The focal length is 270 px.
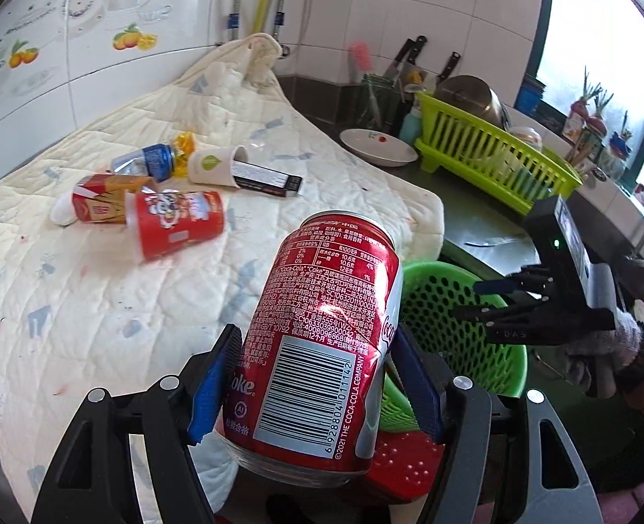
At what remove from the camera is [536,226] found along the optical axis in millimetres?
153

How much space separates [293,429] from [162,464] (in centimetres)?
4.2

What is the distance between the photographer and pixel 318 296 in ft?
0.311

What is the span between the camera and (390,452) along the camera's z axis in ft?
1.362

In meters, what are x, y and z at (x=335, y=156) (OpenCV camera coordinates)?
(0.027, -0.213, 0.519)

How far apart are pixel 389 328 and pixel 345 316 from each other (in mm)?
23

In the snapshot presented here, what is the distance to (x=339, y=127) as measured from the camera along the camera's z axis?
715 millimetres

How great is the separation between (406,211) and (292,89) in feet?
1.907

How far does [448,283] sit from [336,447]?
413 millimetres

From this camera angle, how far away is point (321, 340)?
8.7 cm

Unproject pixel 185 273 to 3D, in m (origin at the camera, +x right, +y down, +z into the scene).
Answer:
(-0.156, 0.013, 0.282)

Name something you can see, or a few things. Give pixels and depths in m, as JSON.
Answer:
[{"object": "lime dish rack", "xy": [491, 150], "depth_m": 0.462}, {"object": "red-gold carton", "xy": [103, 198], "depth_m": 0.275}, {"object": "white plate", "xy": [378, 148], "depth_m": 0.616}, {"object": "red snack cup", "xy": [178, 221], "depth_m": 0.263}, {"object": "red Coca-Cola can", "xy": [323, 326], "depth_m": 0.089}, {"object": "black box", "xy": [266, 181], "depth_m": 0.397}]

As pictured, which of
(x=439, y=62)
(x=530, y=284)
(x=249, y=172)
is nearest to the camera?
(x=530, y=284)

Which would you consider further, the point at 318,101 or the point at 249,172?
the point at 318,101

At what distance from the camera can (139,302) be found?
0.244 m

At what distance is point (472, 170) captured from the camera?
0.507 metres

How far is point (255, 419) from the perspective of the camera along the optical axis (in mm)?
73

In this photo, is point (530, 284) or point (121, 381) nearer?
point (121, 381)
